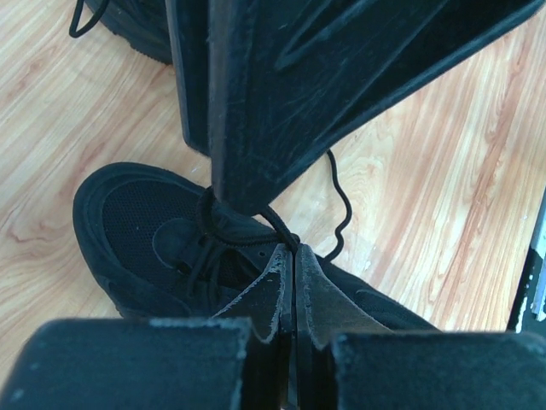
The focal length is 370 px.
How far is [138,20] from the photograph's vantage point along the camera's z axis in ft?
0.887

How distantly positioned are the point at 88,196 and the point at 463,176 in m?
0.313

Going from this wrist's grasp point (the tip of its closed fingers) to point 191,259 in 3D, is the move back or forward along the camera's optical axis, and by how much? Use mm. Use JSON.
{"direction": "forward", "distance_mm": 57}

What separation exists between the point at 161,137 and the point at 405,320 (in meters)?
0.223

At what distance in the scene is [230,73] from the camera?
0.065m

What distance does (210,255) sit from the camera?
0.202m

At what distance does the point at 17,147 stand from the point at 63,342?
0.300m

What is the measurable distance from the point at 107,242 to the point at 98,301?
0.068 m

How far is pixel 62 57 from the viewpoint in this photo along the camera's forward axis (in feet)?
0.994

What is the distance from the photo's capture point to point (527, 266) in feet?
1.071

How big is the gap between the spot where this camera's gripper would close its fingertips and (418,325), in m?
0.105

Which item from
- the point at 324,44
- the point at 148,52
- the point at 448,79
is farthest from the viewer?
the point at 448,79

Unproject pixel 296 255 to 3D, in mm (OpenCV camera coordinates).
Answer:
(8, 18, 128)

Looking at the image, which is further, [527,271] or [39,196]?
[527,271]

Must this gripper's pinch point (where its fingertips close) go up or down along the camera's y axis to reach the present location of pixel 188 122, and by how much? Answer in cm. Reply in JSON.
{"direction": "up", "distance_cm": 4.0}

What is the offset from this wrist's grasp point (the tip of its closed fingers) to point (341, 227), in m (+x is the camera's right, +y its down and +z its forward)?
(0.048, 0.000, 0.153)

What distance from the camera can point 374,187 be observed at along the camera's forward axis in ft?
1.049

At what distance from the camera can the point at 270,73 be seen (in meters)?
0.067

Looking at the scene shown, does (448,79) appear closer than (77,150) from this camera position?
No

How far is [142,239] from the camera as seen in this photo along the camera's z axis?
210 millimetres

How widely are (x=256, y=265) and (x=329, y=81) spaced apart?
13.5cm

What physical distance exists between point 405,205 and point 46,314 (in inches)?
11.24

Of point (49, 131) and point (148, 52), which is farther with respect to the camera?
point (148, 52)

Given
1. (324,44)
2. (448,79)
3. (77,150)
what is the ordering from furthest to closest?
(448,79) > (77,150) > (324,44)

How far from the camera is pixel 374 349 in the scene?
33 mm

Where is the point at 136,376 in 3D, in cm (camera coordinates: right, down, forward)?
(-1.2, 1.5, 3.2)

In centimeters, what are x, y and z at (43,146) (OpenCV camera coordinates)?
(-16.8, -4.3, 28.2)
